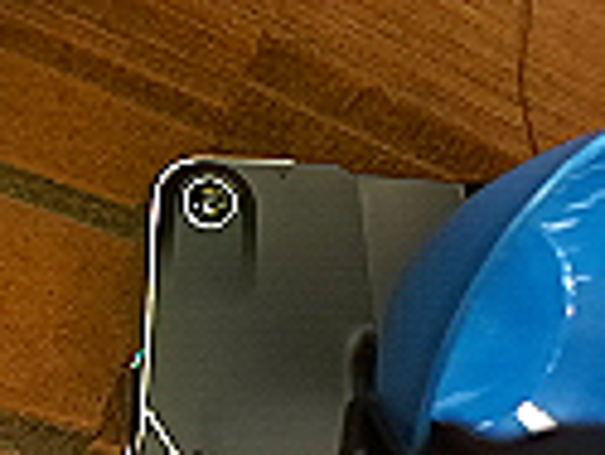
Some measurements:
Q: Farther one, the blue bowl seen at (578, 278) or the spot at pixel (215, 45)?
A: The spot at pixel (215, 45) lies farther out.
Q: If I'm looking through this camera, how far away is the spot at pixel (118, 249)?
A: 26.9 inches from the camera.
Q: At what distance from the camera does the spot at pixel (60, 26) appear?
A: 28.3 inches or so.
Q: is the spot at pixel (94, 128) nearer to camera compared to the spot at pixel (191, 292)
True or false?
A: False
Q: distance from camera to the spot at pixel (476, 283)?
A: Close to 4.3 inches.
